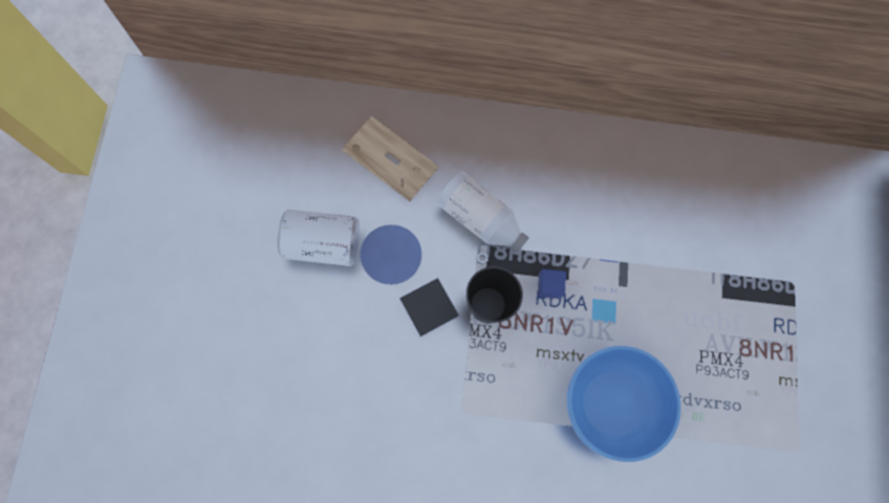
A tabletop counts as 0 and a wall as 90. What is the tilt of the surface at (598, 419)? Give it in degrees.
0°
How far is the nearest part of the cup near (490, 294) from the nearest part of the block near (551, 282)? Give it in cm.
4.4 centimeters
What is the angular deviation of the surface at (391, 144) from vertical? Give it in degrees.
90°
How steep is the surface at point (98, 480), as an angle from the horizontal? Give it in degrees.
0°
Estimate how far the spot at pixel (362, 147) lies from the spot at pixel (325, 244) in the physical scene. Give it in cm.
19.3 centimeters
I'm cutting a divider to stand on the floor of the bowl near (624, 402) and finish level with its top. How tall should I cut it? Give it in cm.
5.1 centimeters
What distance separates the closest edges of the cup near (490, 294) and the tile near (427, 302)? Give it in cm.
1.8 centimeters
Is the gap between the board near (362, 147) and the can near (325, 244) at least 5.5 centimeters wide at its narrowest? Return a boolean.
True
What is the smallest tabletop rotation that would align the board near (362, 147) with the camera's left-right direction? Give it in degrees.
38°
